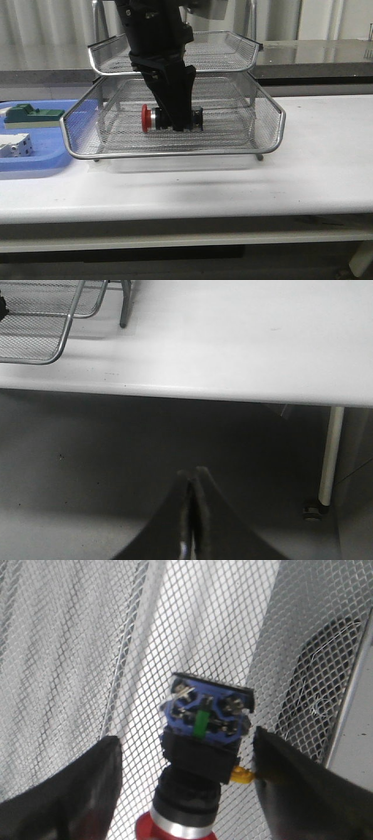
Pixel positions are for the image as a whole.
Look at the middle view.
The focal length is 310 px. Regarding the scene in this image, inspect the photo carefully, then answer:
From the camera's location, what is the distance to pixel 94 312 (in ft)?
1.468

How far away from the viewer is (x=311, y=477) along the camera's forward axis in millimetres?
1126

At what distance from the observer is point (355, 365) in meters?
0.453

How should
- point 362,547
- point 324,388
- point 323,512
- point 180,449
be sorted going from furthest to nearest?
point 180,449 → point 323,512 → point 362,547 → point 324,388

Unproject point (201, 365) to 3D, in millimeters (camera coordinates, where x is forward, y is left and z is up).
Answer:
(460, -23, 82)

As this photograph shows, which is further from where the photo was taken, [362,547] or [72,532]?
[72,532]

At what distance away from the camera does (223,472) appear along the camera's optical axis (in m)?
1.144

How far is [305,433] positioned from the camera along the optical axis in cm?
120.3

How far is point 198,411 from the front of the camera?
49.13 inches

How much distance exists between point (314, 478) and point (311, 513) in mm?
143

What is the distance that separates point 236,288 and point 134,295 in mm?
177

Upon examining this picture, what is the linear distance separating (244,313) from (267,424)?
77.3 centimetres

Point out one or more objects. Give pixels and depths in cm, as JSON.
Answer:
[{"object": "table leg", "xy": [329, 454], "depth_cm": 92.0}]

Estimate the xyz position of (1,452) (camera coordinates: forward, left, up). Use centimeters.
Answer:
(120.8, 71.0, -12.3)

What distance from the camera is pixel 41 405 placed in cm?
128.6

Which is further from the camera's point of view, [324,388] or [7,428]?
[7,428]

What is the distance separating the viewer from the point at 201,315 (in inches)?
19.95

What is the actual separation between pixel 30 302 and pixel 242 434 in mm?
876
